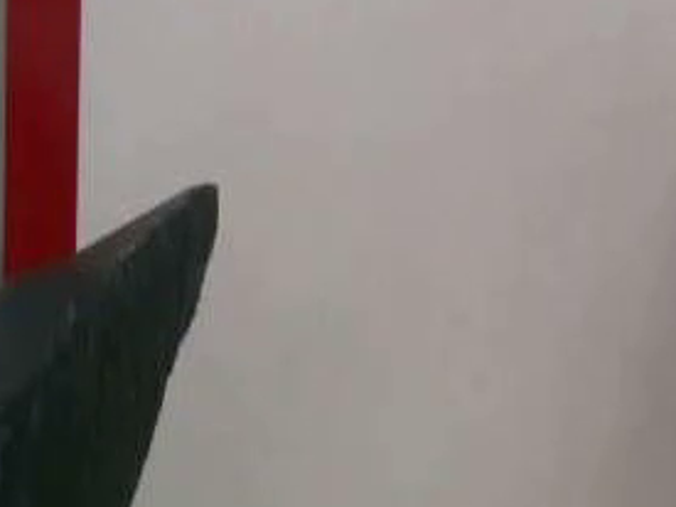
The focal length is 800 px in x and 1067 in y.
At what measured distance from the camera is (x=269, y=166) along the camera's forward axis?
0.513 metres

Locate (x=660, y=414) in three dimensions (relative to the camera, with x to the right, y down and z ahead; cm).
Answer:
(19.3, 7.3, 45.6)

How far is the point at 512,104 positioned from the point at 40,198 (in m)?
0.448

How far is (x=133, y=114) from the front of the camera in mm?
538

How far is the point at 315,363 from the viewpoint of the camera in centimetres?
52.6

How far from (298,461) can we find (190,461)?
8.0 cm

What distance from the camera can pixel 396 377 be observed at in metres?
0.509

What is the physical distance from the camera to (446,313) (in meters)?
0.490

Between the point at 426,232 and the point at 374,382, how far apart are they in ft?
0.271

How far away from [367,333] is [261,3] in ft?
0.546

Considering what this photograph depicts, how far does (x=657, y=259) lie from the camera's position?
440mm

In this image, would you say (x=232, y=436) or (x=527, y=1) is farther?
(x=232, y=436)

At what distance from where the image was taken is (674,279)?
439 millimetres

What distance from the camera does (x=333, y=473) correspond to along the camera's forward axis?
536mm

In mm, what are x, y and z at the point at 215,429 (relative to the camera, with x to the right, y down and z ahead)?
(-80, 89, 561)

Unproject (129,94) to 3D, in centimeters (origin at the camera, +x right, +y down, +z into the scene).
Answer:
(-13.1, -7.7, 53.6)

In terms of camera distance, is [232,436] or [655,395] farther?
[232,436]

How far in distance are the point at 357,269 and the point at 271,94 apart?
0.097 metres

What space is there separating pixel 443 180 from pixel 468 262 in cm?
4.0

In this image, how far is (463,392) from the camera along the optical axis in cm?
49.5

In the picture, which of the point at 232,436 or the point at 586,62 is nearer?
the point at 586,62
